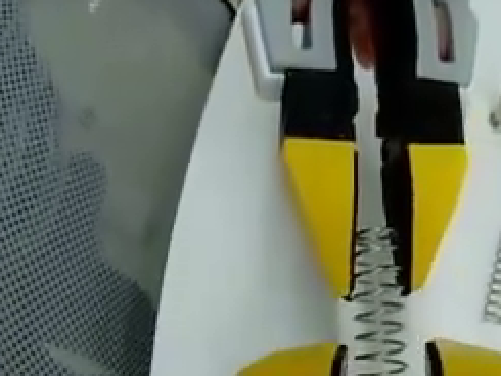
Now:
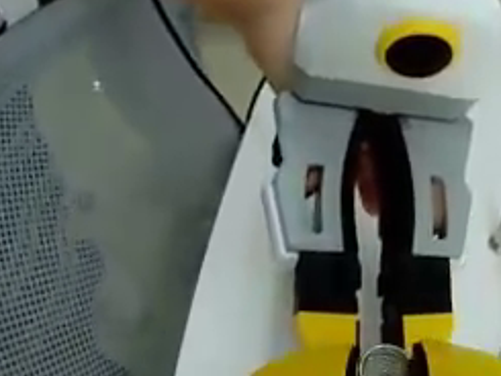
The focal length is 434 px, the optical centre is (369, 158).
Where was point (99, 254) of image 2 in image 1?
[90, 149]
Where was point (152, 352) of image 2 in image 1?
[148, 246]
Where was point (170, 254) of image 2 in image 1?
[164, 144]
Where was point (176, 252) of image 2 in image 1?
[170, 141]
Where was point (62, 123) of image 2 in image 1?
[47, 22]
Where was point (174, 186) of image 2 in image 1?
[166, 75]
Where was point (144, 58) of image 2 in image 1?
out of view
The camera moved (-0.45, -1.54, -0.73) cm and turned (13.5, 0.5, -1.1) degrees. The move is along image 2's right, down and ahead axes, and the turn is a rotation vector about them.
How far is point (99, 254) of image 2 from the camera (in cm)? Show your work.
Same point in image 1: (90, 149)
Lens distortion: too large to triangulate
Estimated depth ~ 22.0 cm
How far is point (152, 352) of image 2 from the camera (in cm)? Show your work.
Same point in image 1: (148, 246)
Lens distortion: too large to triangulate
Estimated depth ~ 22.9 cm
